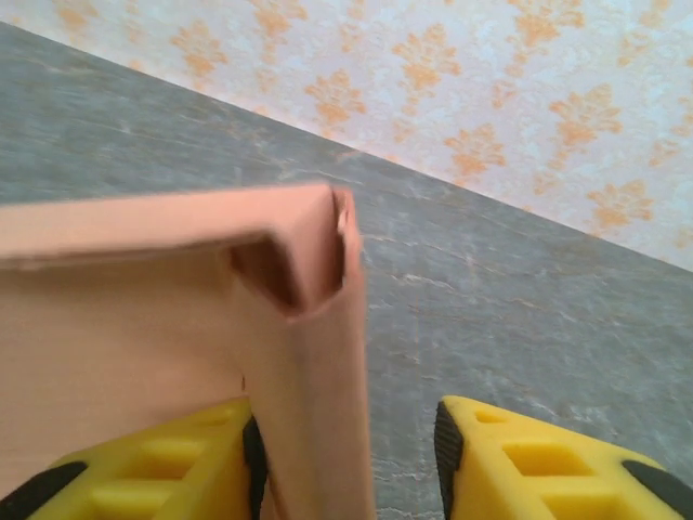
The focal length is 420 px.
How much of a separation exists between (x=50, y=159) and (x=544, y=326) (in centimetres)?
37.4

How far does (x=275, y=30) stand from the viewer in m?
0.381

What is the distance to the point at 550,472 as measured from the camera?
0.072 m

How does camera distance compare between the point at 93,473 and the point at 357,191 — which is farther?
the point at 357,191

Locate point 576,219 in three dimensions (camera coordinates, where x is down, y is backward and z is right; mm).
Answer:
(-36, -412, 221)

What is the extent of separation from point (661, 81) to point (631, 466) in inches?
14.58

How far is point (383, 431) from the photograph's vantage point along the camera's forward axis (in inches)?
8.51

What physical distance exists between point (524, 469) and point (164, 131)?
377mm

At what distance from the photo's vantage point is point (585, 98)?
1.137 feet

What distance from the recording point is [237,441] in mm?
74

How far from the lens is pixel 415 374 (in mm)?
246

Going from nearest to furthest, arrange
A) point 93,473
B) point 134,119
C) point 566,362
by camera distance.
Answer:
1. point 93,473
2. point 566,362
3. point 134,119

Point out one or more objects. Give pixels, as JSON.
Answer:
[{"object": "folded corner wall", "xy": [309, 358]}]

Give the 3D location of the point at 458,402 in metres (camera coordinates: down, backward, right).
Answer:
(0.030, -0.086, 0.022)

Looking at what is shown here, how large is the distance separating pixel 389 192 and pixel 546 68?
161 millimetres

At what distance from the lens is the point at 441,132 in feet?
1.302

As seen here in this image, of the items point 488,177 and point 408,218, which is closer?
point 408,218

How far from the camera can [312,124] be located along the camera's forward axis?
16.70 inches
